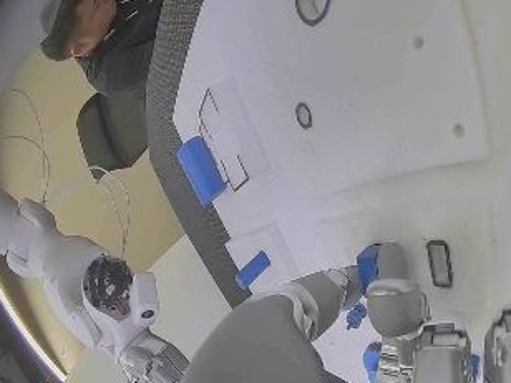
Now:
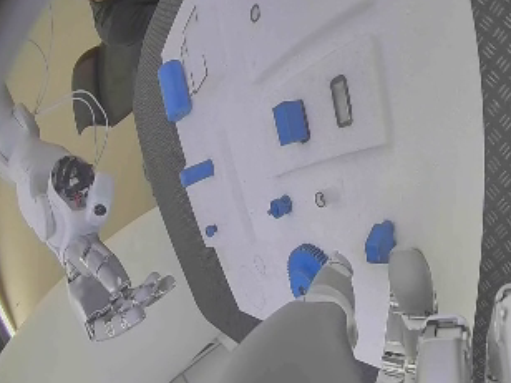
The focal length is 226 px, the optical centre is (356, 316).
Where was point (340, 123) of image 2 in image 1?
[437, 283]
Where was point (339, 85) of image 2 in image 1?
[438, 248]
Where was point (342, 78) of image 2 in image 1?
[443, 244]
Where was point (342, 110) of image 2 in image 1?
[440, 272]
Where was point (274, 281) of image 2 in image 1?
[346, 355]
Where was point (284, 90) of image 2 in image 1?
[362, 226]
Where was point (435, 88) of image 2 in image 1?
out of view
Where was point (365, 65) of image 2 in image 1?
[473, 239]
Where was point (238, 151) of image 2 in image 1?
[299, 254]
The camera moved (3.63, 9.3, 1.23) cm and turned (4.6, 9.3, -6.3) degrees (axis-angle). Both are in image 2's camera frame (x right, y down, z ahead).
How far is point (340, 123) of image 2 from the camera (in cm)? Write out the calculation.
Same point in image 1: (437, 283)
Lens distortion: too large to triangulate
Depth ≈ 11.7 cm
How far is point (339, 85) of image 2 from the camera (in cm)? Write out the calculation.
Same point in image 1: (438, 248)
Lens distortion: too large to triangulate
Depth ≈ 10.5 cm
